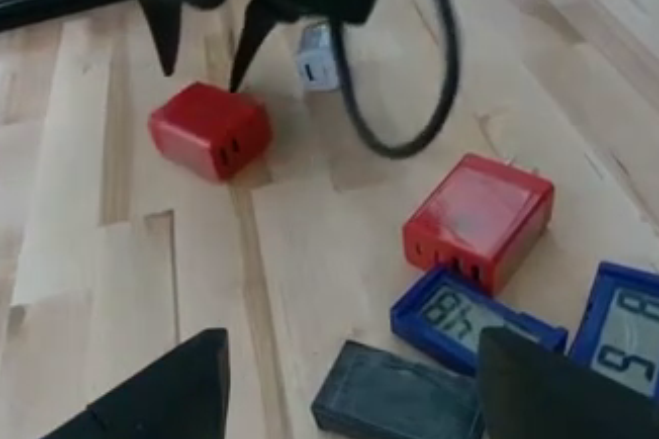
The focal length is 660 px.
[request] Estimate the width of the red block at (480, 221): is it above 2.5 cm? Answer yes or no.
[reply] yes
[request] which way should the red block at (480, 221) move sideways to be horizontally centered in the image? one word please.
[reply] left
